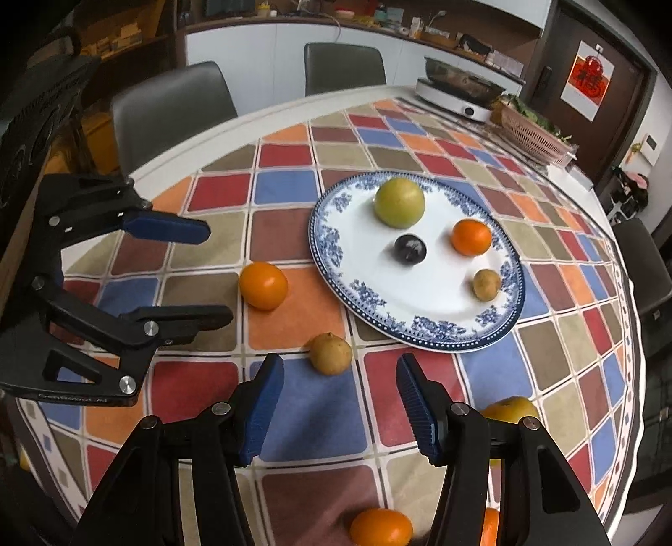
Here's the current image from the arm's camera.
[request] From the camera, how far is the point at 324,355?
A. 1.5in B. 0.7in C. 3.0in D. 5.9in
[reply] D
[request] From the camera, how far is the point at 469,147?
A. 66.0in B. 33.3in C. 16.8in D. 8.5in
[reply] C
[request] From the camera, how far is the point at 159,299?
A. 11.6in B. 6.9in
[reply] B
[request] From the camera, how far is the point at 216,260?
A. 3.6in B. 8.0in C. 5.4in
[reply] B
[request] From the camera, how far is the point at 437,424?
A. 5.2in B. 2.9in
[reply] B
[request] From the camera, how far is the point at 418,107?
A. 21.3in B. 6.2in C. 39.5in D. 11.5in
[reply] A
